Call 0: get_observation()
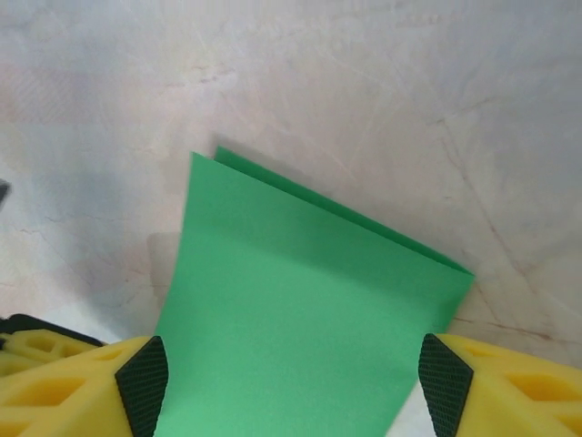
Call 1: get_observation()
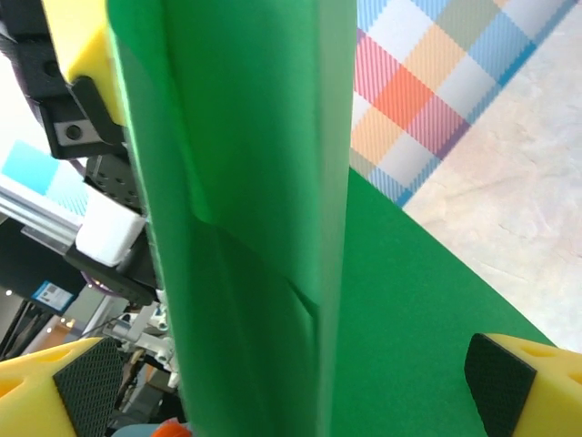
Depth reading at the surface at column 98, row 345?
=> 8.5 cm
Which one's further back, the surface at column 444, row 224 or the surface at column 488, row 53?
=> the surface at column 488, row 53
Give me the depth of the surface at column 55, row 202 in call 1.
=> 72.2 cm
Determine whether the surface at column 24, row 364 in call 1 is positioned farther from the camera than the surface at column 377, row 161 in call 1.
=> nope
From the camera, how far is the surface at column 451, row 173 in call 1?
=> 62.9 cm
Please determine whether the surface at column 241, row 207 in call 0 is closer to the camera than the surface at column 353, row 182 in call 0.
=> nope
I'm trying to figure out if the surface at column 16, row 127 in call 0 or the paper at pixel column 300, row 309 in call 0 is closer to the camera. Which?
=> the paper at pixel column 300, row 309 in call 0
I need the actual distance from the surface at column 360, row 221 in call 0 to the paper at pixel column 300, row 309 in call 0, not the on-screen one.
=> 3.9 cm
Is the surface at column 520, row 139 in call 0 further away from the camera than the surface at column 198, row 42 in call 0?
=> nope
